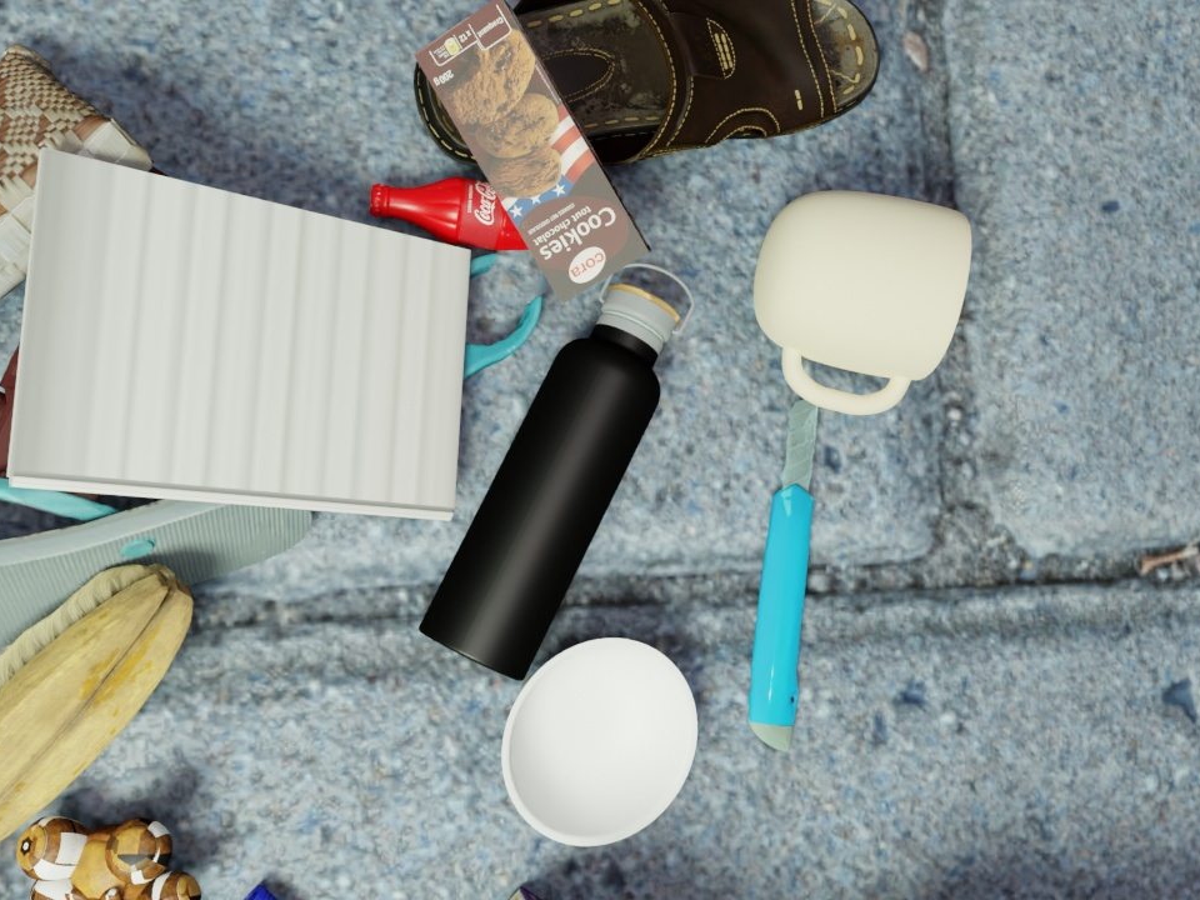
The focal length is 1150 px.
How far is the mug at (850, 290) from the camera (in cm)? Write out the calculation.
Opposite edges: (859, 192), (859, 416)
True span parallel to the image plane ≈ 12.3 cm
Apparent span = 416 - 192 = 224 px
Distance = focal length × true span / apparent span = 1150 × 12.3 / 224 = 63.1 cm
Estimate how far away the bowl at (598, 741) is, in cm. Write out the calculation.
Opposite edges: (598, 638), (598, 846)
True span parallel to the image plane ≈ 11.1 cm
Apparent span = 846 - 638 = 208 px
Distance = focal length × true span / apparent span = 1150 × 11.1 / 208 = 61.4 cm
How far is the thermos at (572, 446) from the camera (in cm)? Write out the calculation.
Opposite edges: (664, 270), (467, 658)
True span parallel to the image plane ≈ 23.1 cm
Apparent span = √((664 - 467)² + (658 - 270)²) = 435 px
Distance = focal length × true span / apparent span = 1150 × 23.1 / 435 = 61.1 cm
